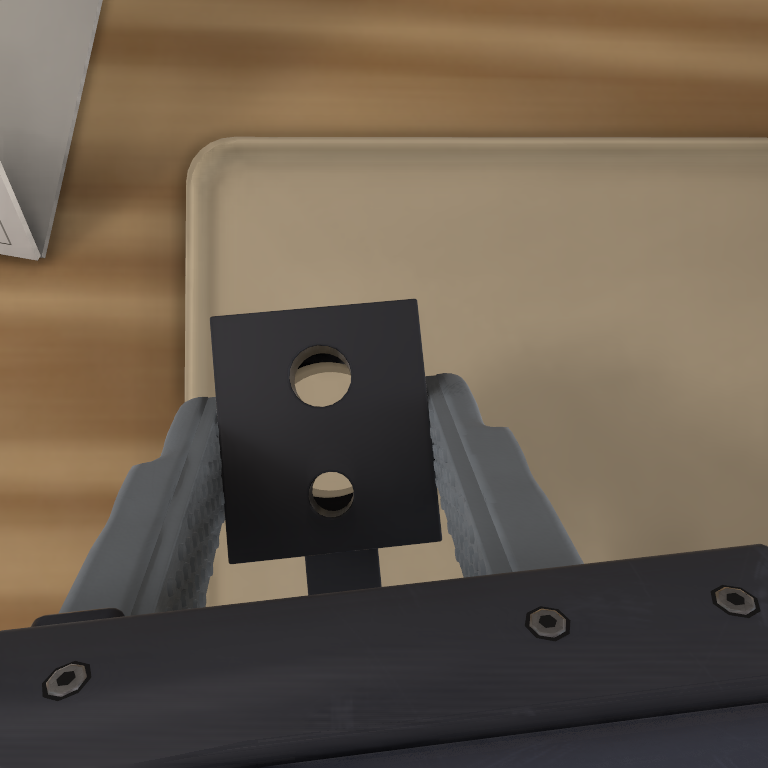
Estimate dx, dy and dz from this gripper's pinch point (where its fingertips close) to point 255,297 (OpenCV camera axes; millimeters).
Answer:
(-42, -47, 119)

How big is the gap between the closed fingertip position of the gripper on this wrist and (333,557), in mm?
40

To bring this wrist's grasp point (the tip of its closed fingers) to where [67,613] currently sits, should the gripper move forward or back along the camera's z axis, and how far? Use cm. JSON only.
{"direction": "back", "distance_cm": 7.5}

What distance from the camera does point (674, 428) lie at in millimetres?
285

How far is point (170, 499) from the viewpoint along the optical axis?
11.8 centimetres

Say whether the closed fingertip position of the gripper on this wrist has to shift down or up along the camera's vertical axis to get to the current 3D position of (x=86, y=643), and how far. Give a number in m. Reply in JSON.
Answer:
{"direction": "down", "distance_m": 0.019}

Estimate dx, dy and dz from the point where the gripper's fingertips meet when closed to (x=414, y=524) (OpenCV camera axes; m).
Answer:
(0.021, 0.022, -0.017)

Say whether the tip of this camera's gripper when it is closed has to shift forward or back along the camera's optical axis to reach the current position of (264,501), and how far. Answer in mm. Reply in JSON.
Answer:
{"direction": "back", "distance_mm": 18}

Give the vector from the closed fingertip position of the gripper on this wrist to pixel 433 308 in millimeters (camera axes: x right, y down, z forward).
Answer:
(36, -42, 122)

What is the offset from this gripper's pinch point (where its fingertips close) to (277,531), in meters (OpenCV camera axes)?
(-0.009, 0.024, -0.019)

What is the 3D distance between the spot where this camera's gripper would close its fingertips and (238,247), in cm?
14.7

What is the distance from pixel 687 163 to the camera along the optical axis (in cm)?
29.6

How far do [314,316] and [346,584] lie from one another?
7.5cm

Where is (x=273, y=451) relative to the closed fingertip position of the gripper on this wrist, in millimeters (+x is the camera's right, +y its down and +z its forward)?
(-11, 6, -17)

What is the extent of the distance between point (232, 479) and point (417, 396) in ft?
0.150

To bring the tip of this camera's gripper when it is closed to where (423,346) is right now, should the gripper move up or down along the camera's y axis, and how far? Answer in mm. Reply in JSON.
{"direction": "up", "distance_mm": 26}

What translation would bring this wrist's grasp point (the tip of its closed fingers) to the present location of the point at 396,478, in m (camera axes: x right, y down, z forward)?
(0.017, 0.012, -0.017)

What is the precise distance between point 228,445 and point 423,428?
0.145 feet

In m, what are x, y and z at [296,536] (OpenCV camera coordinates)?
(-0.020, 0.034, 0.144)

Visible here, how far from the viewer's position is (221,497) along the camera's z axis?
5.64 inches
